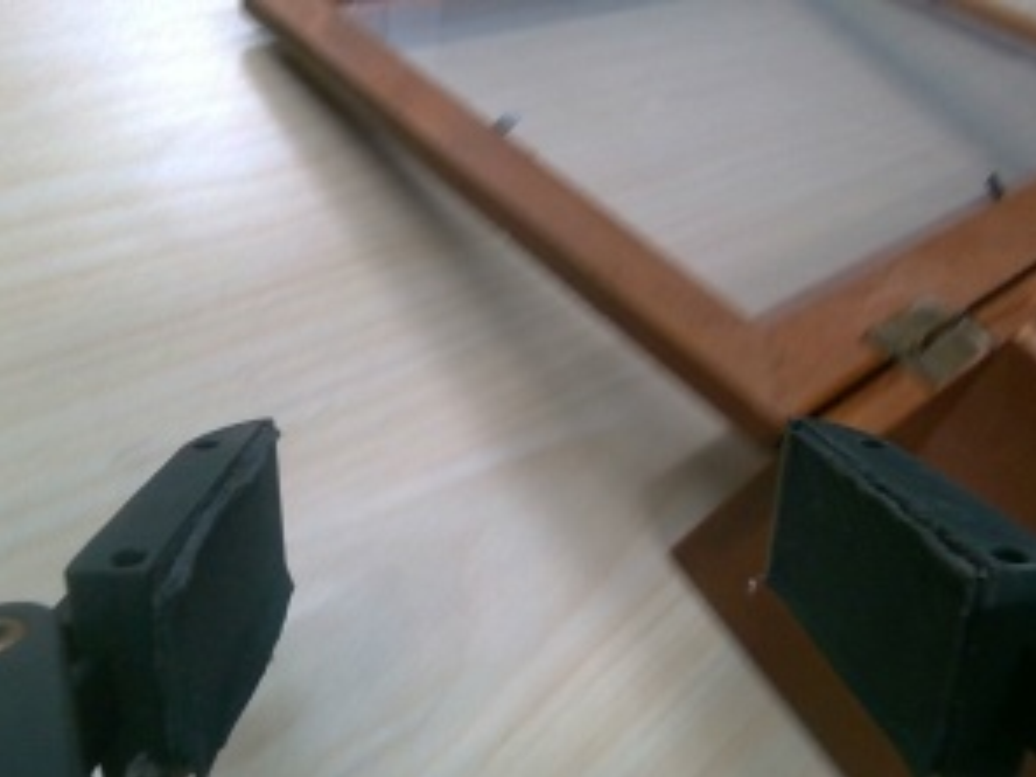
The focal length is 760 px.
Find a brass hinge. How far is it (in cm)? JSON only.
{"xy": [932, 337], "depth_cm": 14.2}
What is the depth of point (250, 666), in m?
0.087
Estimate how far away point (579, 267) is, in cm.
15.0
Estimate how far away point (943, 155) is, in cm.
28.5
